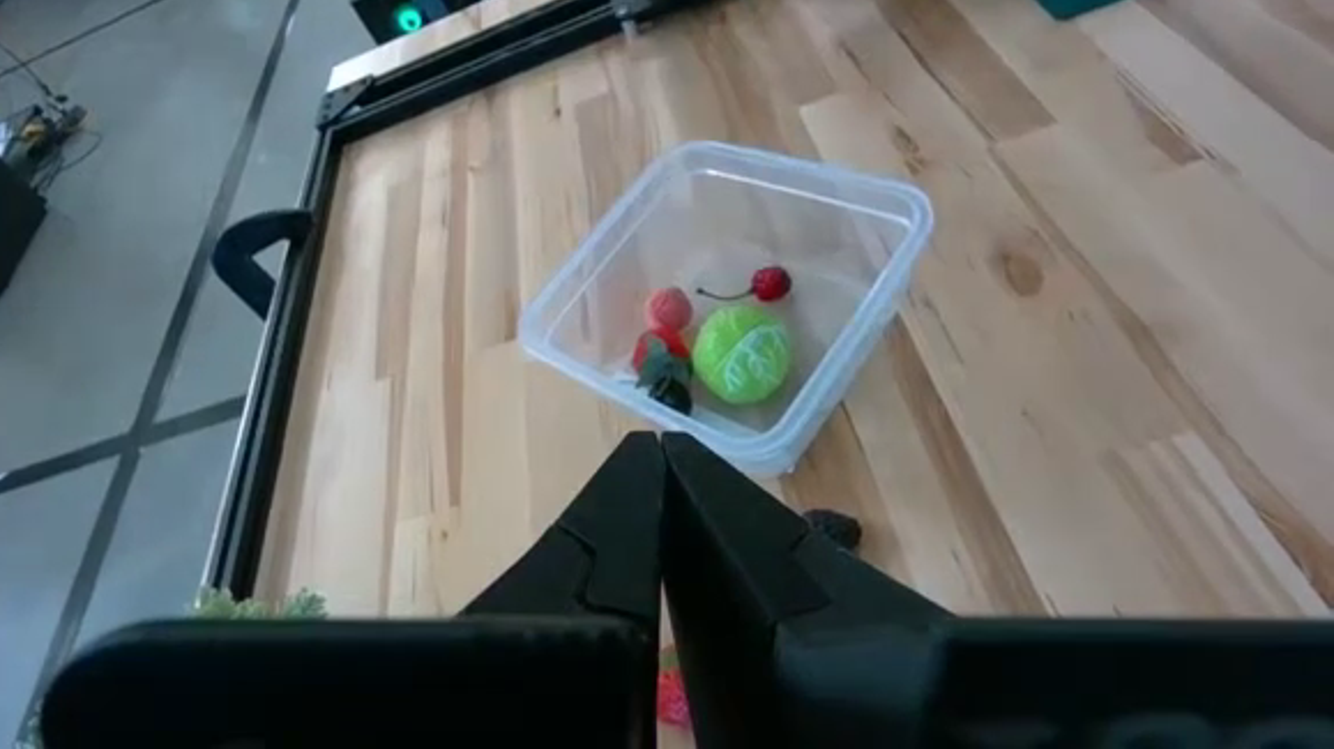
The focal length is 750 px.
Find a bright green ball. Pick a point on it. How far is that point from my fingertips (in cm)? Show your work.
Where the fingertips would meet: at (671, 472), depth ≈ 11.0 cm
Bright green ball: at (743, 346), depth ≈ 38.8 cm
Ahead = object depth - fingertip depth = 38.8 - 11.0 = 27.8 cm
Right of the fingertips ≈ 6.3 cm
Down from the fingertips ≈ -1.6 cm
Straight-line distance = √(ahead² + right² + down²) = √(27.8² + 6.3² + (-1.6)²) = 28.5 cm
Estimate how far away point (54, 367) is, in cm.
240.3
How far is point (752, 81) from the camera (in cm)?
57.1
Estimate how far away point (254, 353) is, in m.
2.07
